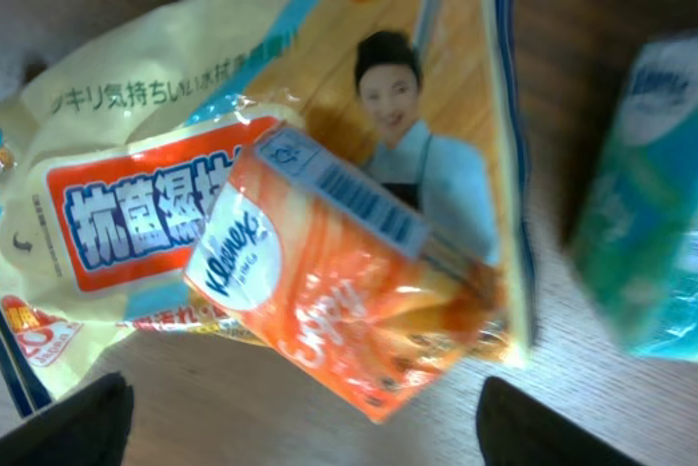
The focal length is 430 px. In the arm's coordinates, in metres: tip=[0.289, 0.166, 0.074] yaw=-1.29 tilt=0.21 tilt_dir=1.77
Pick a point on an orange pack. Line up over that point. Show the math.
Orange pack: pixel (322, 262)
Where the gripper would land: (319, 337)
Error right in the image ≈ 0.000 m
Error up in the image ≈ 0.023 m
Image right, in the arm's axes = (cos(yaw), sin(yaw)) = (cos(-1.29), sin(-1.29)) = (0.277, -0.961)
Image up, in the arm's axes = (-sin(yaw), cos(yaw)) = (0.961, 0.277)
Move = error right · image right + error up · image up = 0.000 · (0.277, -0.961) + 0.023 · (0.961, 0.277) = (0.022, 0.006) m
New position = tip + move = (0.289, 0.166) + (0.022, 0.006) = (0.311, 0.172) m
Distance to move = √(0.022² + 0.006²) = 0.023 m
Lined up before moving (within 0.02 m)? 0.023 ≥ 0.02, so no
